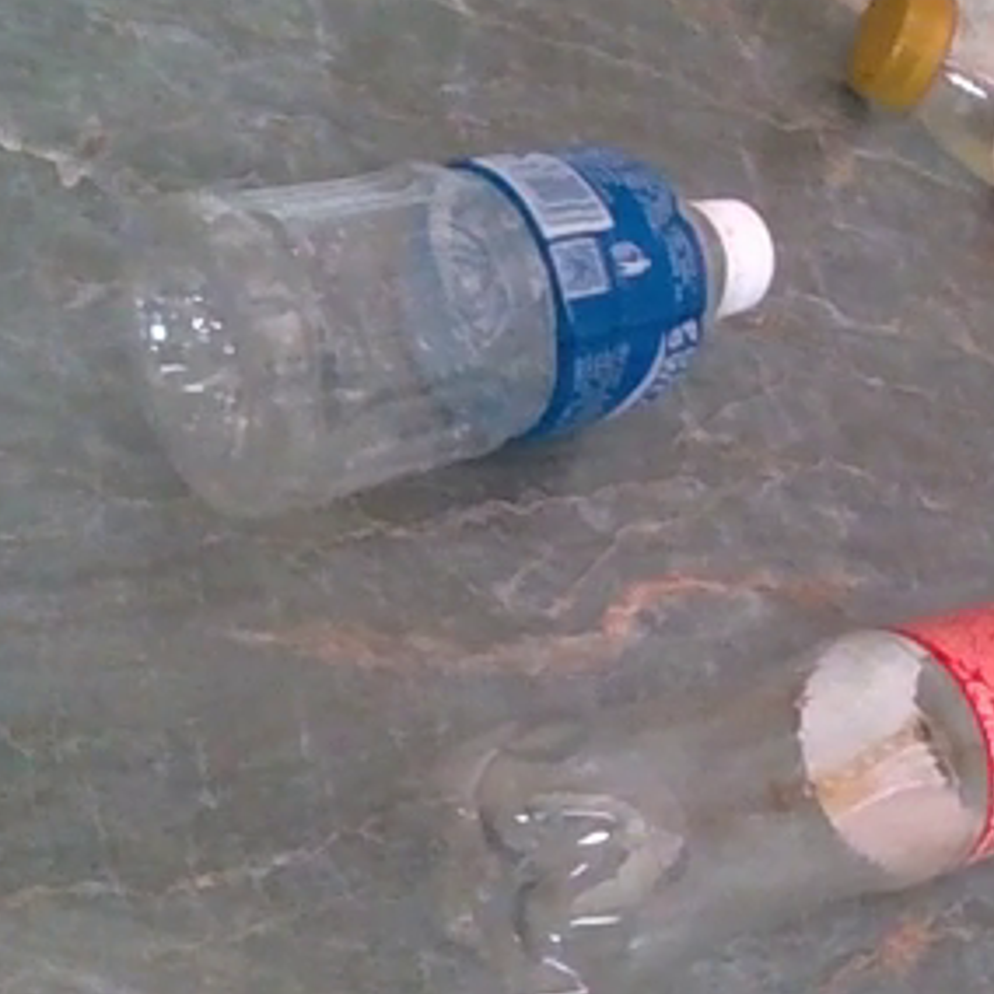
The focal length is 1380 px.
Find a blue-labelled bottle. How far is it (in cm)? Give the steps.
Location: (344, 334)
Edges: (435, 165), (474, 456)
Size in pixels = √((474 - 435)² + (456 - 165)²) = 294 px
True size ≈ 6.1 cm
Depth = focal length · true size / size in pixels = 1380 · 6.1 / 294 = 28.6 cm
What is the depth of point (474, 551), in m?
0.332
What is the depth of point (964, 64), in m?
0.463
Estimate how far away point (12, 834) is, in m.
0.256
